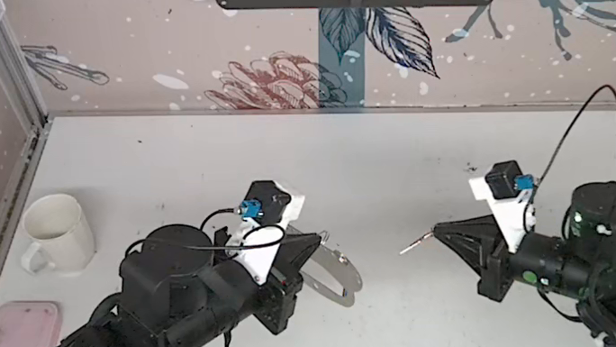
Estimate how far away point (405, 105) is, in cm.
128.6
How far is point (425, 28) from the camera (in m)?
1.172
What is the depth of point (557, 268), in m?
0.675
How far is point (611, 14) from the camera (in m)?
1.138
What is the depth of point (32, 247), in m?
0.951
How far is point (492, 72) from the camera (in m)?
1.247
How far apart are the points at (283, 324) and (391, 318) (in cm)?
38.1
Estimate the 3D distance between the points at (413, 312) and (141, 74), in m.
0.674
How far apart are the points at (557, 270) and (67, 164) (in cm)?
87.7
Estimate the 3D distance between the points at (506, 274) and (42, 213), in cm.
67.7
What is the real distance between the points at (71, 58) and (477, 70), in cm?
75.9
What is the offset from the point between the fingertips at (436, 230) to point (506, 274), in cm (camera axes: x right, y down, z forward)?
6.3, 4.1, -7.2
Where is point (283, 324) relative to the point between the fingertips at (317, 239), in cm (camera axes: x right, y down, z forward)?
-3.3, 7.3, -7.0
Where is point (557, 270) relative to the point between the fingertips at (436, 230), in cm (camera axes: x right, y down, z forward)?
10.9, 3.3, -9.6
